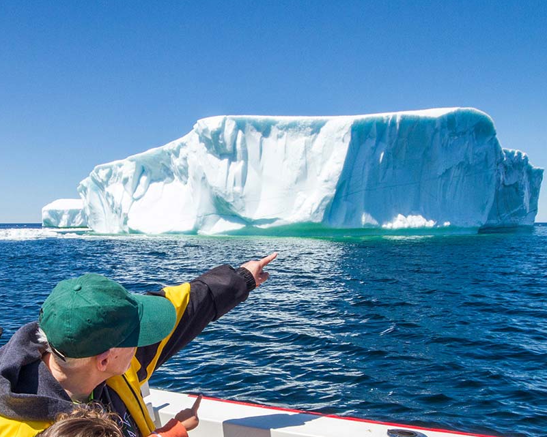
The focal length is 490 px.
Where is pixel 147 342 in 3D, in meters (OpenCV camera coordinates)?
(-0.31, 0.31, 1.18)

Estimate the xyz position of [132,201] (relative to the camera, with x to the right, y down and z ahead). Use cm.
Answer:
(-864, -103, 3005)

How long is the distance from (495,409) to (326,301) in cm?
457

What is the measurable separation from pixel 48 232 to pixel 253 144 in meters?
25.8

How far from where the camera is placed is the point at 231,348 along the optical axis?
573 centimetres

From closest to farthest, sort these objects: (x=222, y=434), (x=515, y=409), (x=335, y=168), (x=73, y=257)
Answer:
(x=222, y=434) → (x=515, y=409) → (x=73, y=257) → (x=335, y=168)

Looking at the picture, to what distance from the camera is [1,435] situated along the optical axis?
3.17ft

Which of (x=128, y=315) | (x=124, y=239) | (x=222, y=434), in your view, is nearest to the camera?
(x=128, y=315)

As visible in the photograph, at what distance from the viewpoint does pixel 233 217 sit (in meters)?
25.0

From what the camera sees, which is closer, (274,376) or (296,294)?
(274,376)

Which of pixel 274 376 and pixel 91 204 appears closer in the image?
pixel 274 376

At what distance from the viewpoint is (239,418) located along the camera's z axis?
5.60 ft

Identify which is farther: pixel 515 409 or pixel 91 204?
pixel 91 204

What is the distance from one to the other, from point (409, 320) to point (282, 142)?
56.8 feet

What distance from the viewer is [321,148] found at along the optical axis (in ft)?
73.7

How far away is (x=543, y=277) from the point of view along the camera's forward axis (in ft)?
39.7

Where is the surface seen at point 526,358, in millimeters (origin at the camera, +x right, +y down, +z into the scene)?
(2796, 1554, 5343)

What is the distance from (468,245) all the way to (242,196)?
10.6m

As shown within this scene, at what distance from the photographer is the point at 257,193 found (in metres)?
23.8

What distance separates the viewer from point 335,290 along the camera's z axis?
31.3ft

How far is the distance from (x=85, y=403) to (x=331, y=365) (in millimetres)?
4192

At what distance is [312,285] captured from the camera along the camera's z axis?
1024 centimetres

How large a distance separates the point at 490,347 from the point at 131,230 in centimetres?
2685
